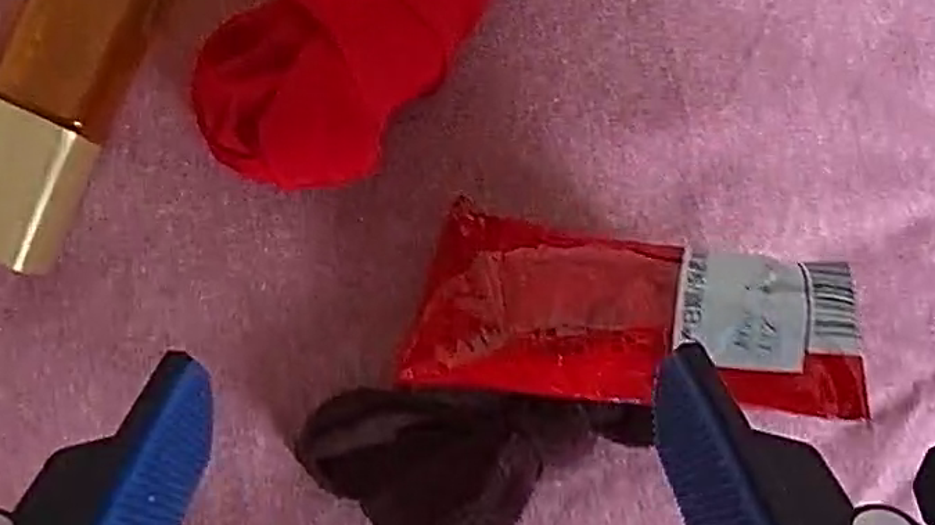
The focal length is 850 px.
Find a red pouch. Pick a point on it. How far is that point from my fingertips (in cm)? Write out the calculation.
Where the fingertips would meet: at (431, 373), depth: about 13.1 cm
Red pouch: at (525, 310), depth: about 18.3 cm
Ahead = object depth - fingertip depth = 18.3 - 13.1 = 5.2 cm
Right of the fingertips: about 2.1 cm
Down from the fingertips: about 0.0 cm
Distance = sqrt(ahead^2 + right^2 + down^2) = sqrt(5.2^2 + 2.1^2 + 0.0^2) = 5.6 cm
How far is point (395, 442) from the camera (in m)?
0.187
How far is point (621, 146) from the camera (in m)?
0.226
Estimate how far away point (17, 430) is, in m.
0.181
